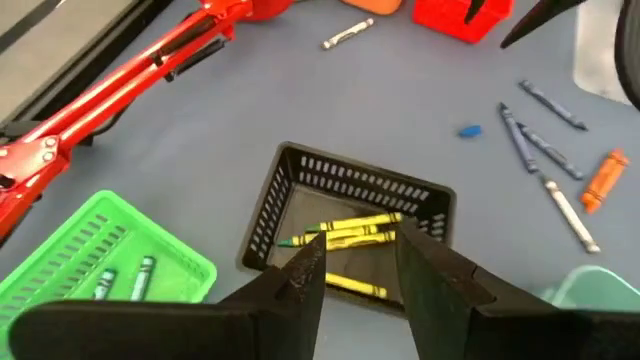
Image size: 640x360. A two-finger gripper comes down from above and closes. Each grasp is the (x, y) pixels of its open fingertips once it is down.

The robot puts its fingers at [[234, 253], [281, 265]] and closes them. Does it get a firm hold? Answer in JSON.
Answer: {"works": false, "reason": "off_balance"}

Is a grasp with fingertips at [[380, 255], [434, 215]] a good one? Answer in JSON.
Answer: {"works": false, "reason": "finger_hits_object"}

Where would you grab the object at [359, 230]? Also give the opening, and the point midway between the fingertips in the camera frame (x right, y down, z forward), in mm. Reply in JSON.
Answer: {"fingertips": [[324, 198], [331, 150]], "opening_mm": 50, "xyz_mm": [5, -9, 302]}

